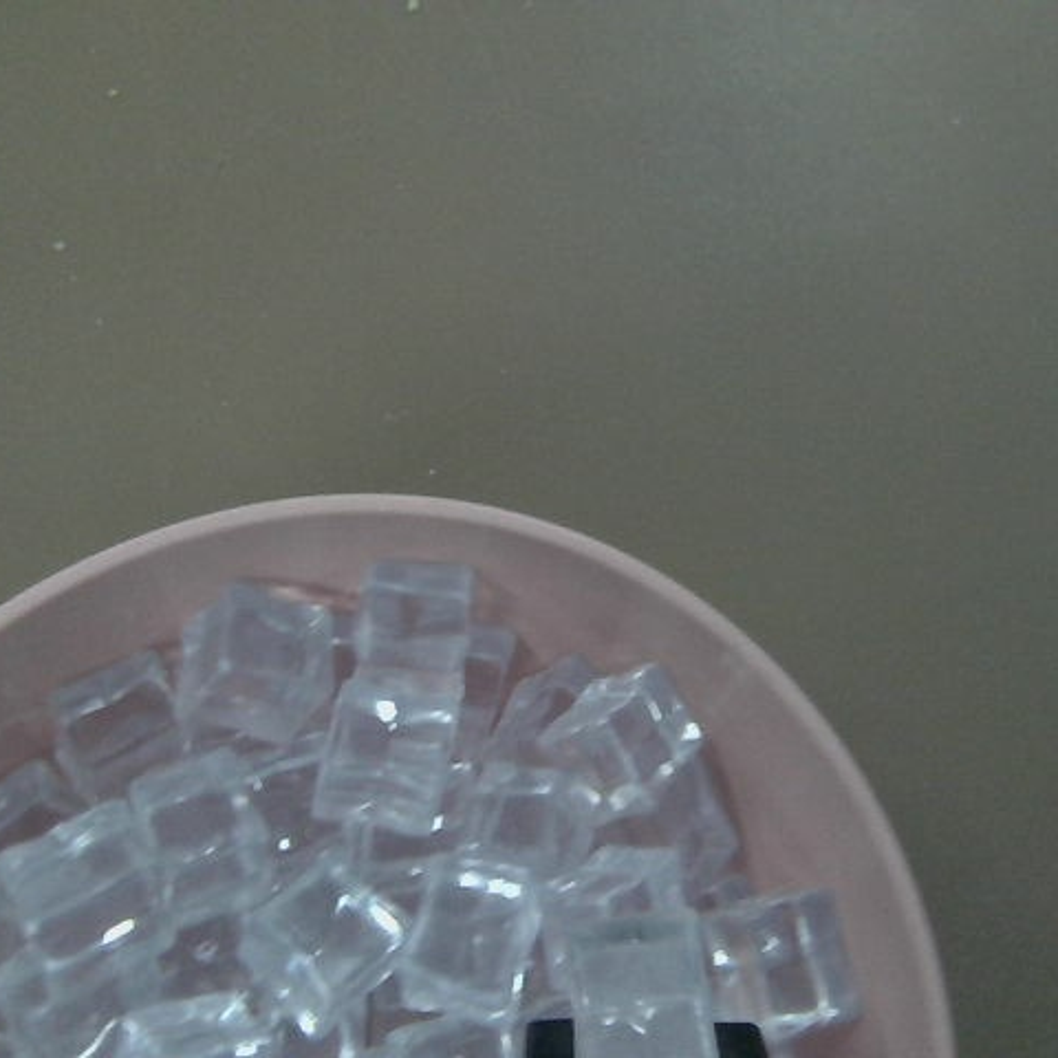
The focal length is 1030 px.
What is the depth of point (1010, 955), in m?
0.280
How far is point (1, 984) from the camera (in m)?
0.195
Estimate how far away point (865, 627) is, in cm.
29.6
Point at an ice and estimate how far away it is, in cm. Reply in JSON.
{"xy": [117, 728], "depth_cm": 21.4}
